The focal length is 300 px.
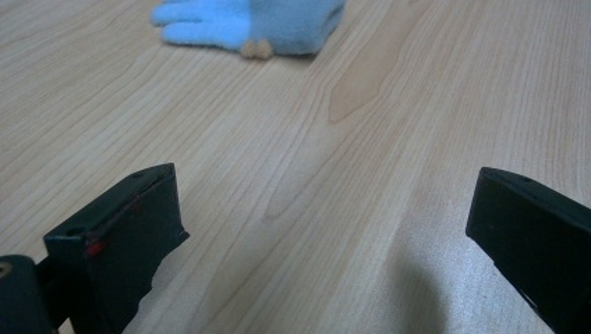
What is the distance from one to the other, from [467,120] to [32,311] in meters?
0.169

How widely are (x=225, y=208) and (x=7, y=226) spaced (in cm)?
9.2

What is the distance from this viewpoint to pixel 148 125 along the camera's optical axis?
155mm

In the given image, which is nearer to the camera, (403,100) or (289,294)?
(289,294)

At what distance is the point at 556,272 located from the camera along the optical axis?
0.207ft

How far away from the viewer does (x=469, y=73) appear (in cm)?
16.9

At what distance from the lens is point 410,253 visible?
11.4cm

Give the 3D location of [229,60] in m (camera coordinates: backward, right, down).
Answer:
(-0.183, -0.040, -0.065)

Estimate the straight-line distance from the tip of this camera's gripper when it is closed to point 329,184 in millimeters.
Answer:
19

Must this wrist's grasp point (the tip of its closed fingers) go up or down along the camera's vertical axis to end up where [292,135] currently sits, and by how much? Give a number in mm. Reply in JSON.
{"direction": "up", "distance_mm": 23}

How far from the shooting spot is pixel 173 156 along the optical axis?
144 millimetres

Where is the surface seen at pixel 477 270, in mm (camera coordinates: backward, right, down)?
(-109, 66, 38)

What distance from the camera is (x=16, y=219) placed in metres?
0.128

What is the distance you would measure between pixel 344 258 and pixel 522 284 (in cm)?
5.5

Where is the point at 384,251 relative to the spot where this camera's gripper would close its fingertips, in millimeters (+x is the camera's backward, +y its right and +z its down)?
(-1, 24, 24)

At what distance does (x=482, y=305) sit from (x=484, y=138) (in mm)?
77

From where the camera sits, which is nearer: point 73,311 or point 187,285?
point 73,311

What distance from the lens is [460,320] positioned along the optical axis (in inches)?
3.95

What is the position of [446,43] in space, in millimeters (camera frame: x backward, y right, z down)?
(-185, 93, -76)

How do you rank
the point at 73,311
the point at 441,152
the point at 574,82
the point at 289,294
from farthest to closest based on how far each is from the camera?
the point at 574,82 → the point at 441,152 → the point at 289,294 → the point at 73,311

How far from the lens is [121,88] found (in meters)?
0.173

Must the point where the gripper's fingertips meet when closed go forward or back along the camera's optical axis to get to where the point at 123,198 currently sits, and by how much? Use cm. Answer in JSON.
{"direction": "back", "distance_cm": 4.5}

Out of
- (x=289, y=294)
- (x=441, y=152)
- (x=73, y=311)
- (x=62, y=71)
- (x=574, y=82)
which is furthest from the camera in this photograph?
(x=62, y=71)

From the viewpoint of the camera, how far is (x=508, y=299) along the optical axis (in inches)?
4.08

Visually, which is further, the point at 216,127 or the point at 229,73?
the point at 229,73

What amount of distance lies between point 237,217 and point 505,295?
102 mm

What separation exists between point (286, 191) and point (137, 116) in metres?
0.093
